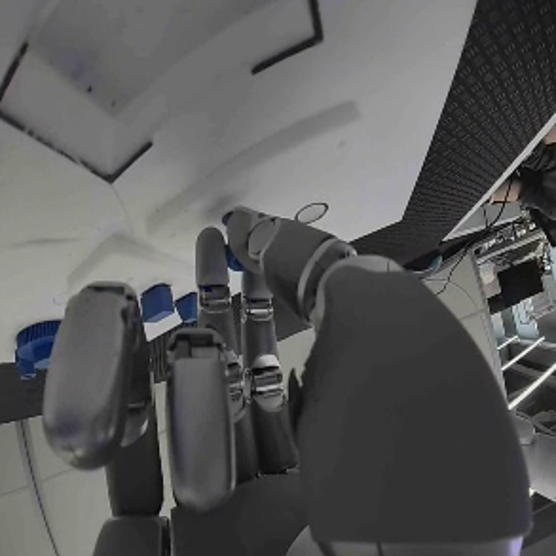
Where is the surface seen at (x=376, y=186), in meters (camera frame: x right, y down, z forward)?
(0.067, -0.052, 0.166)

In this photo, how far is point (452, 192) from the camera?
0.745ft

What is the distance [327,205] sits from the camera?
0.164 metres

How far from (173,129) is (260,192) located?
0.183ft

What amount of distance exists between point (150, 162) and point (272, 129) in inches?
1.92

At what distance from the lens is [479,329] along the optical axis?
110.9 cm

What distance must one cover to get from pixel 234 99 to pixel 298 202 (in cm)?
7.6

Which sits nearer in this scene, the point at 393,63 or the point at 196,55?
the point at 196,55

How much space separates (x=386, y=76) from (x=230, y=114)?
0.204 feet

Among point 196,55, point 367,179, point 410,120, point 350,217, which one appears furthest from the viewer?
point 350,217

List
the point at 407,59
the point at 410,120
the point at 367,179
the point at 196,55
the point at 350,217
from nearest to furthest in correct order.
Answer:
the point at 196,55, the point at 407,59, the point at 410,120, the point at 367,179, the point at 350,217

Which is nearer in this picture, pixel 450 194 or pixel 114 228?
pixel 114 228

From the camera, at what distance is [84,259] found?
0.120 meters

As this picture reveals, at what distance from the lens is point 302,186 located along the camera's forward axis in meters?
0.138

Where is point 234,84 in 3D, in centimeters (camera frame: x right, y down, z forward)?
(-1.5, -5.0, 7.4)

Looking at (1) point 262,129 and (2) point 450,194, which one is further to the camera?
(2) point 450,194

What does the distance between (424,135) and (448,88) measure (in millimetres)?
32

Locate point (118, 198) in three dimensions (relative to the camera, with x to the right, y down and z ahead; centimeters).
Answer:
(-7.0, -3.0, 10.0)

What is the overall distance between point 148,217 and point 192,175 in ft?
0.102

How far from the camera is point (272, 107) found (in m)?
0.089

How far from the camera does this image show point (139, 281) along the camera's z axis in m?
0.159

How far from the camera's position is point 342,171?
138 mm

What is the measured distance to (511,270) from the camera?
6.021 feet
